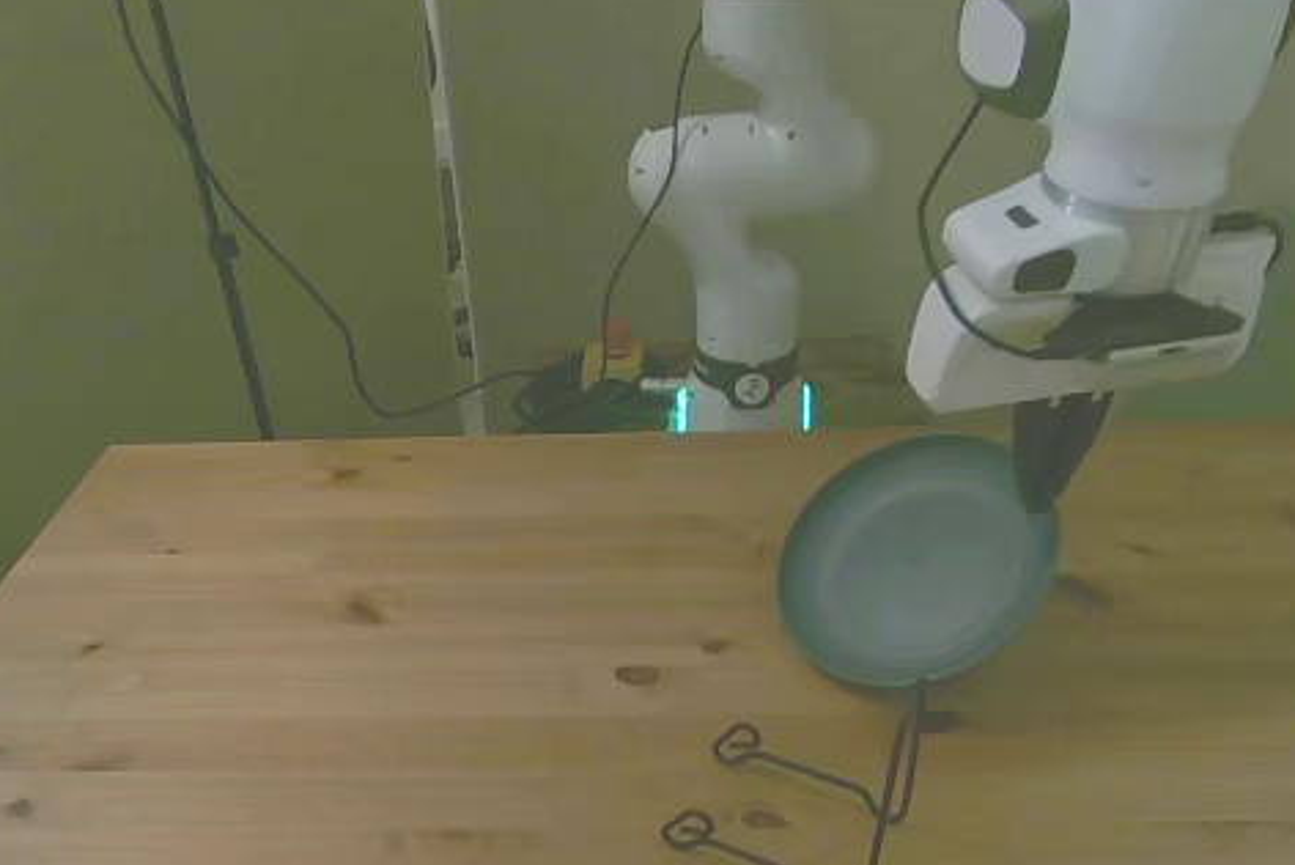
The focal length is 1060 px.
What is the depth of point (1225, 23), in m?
0.459
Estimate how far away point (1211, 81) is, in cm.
47.4
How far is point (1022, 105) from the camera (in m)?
0.548
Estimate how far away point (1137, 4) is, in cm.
47.1
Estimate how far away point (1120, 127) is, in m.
0.500
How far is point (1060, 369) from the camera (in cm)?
59.8
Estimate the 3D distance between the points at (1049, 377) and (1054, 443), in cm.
6.0
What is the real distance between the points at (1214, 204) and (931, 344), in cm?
14.6
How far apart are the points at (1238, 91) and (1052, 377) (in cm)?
16.9
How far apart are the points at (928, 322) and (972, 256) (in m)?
0.047
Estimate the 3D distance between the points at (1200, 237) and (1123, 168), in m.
0.059
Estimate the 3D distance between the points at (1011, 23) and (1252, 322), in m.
0.225
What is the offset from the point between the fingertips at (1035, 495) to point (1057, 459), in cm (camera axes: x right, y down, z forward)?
0.1, -2.2, -3.0
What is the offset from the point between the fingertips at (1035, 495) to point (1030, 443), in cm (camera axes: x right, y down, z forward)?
-1.9, -3.1, -3.7
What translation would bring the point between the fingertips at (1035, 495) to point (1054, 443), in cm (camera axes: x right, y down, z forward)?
-0.6, -3.1, -4.2
